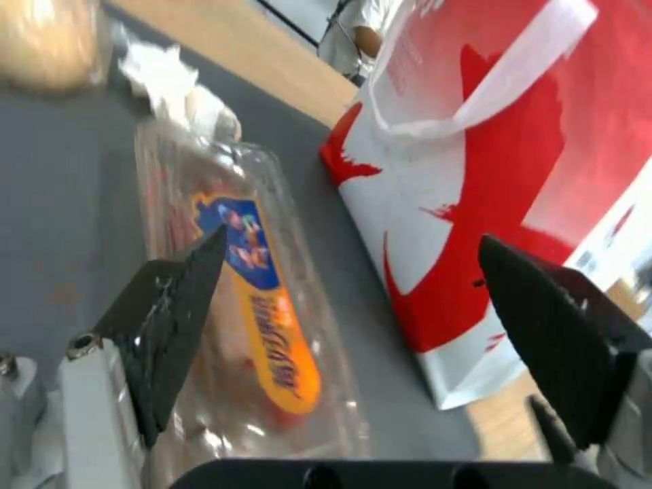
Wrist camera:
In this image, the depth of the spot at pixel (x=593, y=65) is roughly 8 inches.
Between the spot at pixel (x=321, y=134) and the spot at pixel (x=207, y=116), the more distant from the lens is the spot at pixel (x=321, y=134).
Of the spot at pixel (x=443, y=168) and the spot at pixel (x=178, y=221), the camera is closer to the spot at pixel (x=178, y=221).
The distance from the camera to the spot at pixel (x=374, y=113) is 12 inches.
